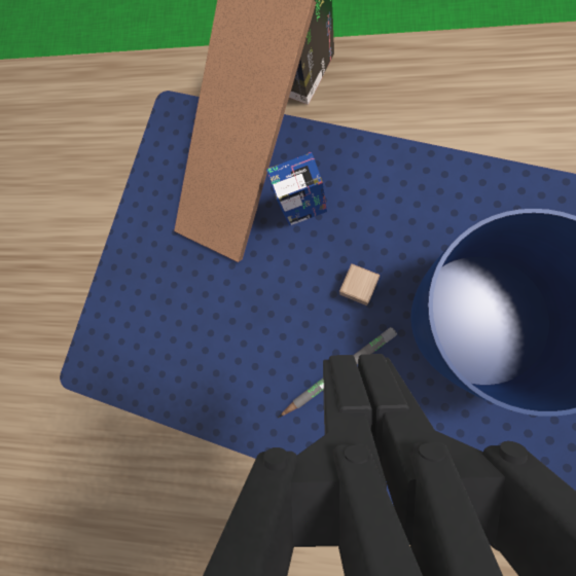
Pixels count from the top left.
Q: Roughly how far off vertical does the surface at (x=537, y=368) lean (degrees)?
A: 7
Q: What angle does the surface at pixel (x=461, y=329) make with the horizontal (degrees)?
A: 0
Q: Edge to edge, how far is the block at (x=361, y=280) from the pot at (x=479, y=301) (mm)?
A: 31
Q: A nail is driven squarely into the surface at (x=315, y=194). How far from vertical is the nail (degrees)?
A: 90
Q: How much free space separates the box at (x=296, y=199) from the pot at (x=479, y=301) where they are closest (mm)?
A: 98
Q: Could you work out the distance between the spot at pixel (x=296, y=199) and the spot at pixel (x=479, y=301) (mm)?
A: 171
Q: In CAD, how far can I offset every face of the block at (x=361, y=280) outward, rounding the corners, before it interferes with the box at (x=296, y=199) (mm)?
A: 56
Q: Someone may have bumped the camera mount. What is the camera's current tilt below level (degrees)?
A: 79
